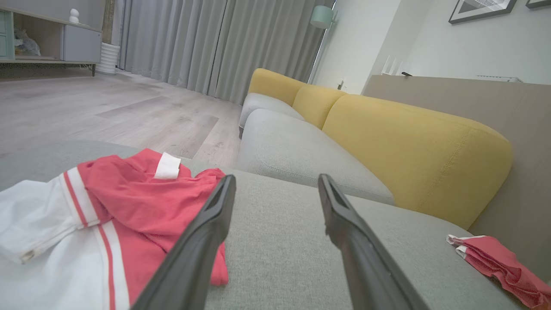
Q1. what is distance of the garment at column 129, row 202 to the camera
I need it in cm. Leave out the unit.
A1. 20.3

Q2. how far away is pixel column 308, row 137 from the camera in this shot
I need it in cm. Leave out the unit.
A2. 104.1

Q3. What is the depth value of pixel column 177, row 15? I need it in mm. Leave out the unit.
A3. 2989

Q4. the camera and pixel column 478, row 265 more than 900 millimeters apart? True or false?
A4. false

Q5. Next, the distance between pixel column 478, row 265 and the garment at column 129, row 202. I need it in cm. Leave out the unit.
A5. 56.7

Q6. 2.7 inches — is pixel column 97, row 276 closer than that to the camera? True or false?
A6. false

